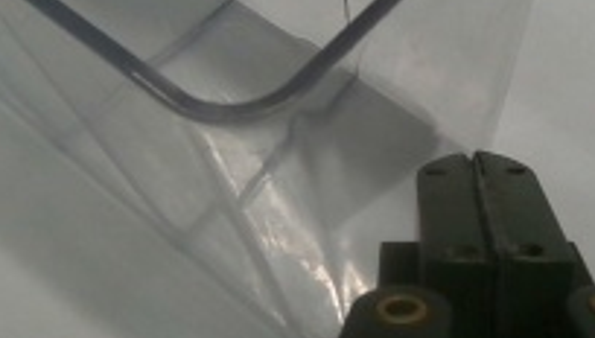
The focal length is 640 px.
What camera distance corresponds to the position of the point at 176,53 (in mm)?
178

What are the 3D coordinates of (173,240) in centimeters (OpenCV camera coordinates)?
(-2.4, 1.4, 13.5)

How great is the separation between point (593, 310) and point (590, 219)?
77mm

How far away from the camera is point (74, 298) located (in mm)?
142

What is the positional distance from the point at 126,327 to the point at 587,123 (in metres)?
0.11

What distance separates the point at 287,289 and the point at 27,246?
0.06 metres

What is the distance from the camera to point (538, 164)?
143mm

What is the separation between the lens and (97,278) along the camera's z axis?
0.14 m

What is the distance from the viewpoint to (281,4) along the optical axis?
0.601ft

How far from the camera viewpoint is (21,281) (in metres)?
0.15

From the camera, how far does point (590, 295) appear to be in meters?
0.07

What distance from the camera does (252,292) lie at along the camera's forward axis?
0.398 feet

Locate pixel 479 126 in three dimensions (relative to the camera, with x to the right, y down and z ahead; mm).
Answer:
(45, -10, 151)

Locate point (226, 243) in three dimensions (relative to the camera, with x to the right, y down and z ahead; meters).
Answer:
(-0.013, 0.014, 0.127)

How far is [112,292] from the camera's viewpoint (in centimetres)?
14.2
